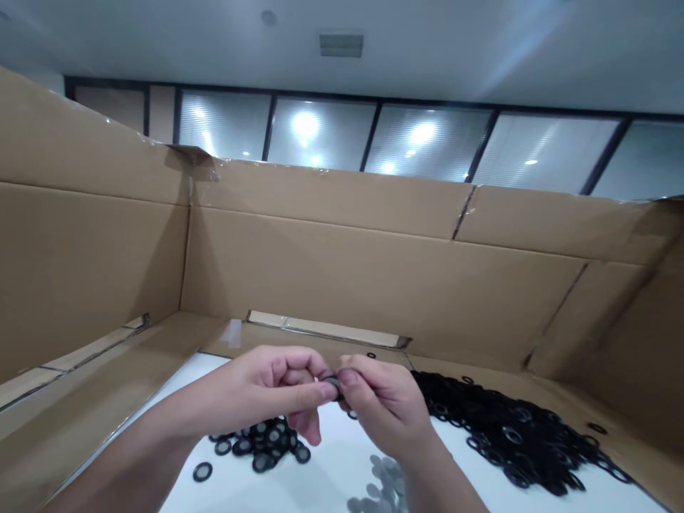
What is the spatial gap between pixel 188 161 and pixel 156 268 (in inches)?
15.56

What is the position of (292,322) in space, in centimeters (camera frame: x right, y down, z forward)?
(-17.4, 30.4, 74.4)

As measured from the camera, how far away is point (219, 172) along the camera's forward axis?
57.1 cm

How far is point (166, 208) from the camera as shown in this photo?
0.498 meters

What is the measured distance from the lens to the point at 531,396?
629 millimetres

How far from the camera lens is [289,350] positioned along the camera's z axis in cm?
18.5

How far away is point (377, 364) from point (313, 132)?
369.2 centimetres

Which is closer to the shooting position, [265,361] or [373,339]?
[265,361]

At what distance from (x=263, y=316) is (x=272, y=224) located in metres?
0.431

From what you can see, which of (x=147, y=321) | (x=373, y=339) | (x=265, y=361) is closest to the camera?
(x=265, y=361)

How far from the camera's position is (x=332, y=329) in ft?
2.534

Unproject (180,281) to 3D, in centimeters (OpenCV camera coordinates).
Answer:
(-51.3, 10.4, 62.9)

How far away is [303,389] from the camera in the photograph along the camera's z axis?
0.160 m

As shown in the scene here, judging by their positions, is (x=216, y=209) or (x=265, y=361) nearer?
(x=265, y=361)

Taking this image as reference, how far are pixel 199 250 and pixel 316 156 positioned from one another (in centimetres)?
428.6

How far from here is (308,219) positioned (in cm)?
61.4

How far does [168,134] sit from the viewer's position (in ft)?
7.051

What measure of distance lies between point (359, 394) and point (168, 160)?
70.0 cm

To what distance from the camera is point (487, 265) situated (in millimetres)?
670

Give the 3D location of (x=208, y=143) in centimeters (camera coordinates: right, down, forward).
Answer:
(-177.7, -200.3, 275.7)

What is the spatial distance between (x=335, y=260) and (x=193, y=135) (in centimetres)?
308.8

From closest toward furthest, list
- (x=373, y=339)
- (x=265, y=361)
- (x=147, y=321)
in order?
(x=265, y=361)
(x=147, y=321)
(x=373, y=339)
